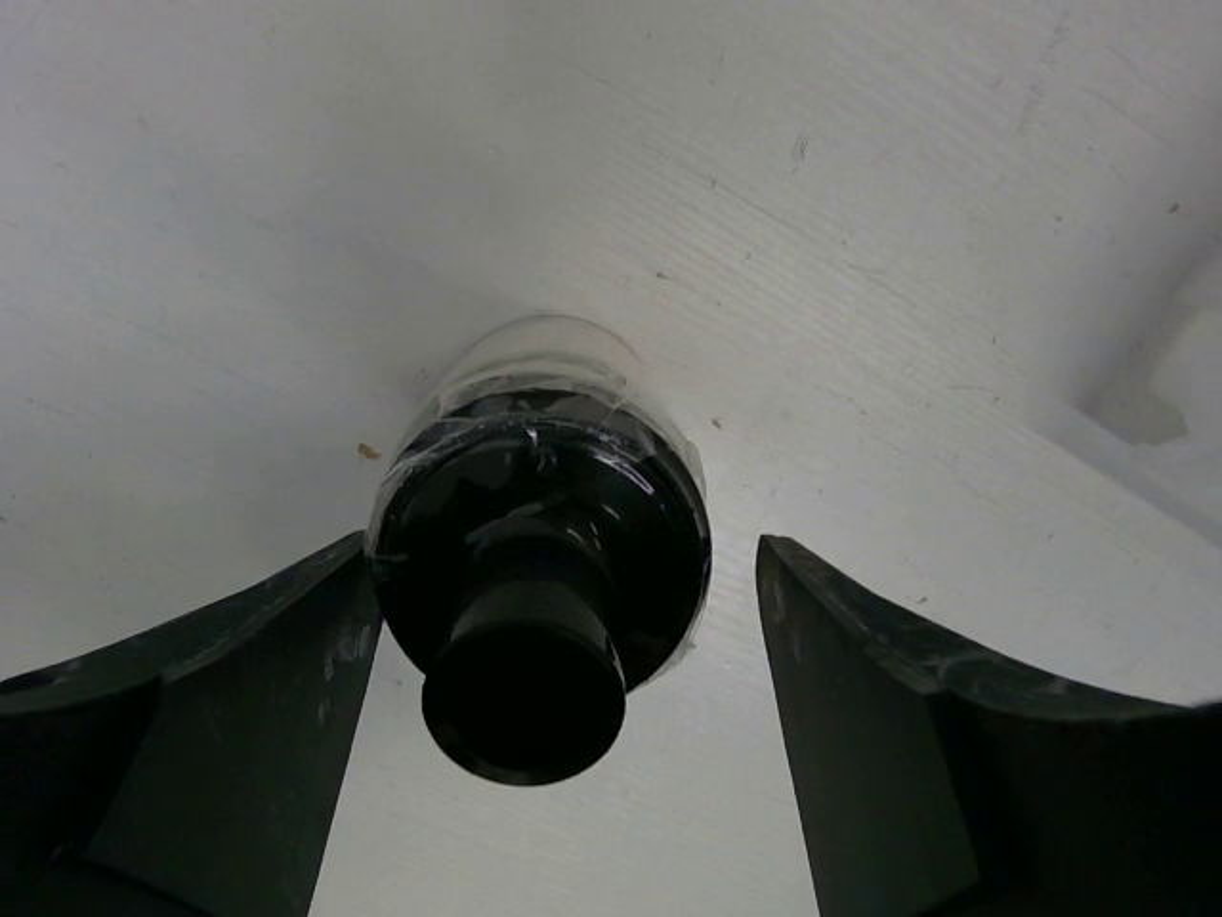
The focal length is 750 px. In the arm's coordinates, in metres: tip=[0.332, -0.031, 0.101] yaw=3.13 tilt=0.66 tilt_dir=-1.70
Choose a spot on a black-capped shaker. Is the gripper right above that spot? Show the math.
Black-capped shaker: pixel (541, 574)
Where the gripper would land: (569, 550)
Gap right in the image ~ -0.006 m
Gap up in the image ~ 0.011 m (measured parallel to the ground, though from here the point appears below the landing spot)
Image right, in the arm's axes = (cos(yaw), sin(yaw)) = (cos(3.13), sin(3.13)) = (-1.000, 0.012)
Image up, in the arm's axes = (-sin(yaw), cos(yaw)) = (-0.012, -1.000)
Move = gap right * image right + gap up * image up = -0.006 * (-1.000, 0.012) + 0.011 * (-0.012, -1.000) = (0.006, -0.011) m
Goal = tip + move = (0.332, -0.031) + (0.006, -0.011) = (0.338, -0.042) m
Length of the move = sqrt(0.006**2 + (-0.011)**2) = 0.013 m
Lined up (within 0.02 m)? 0.013 < 0.02, so yes
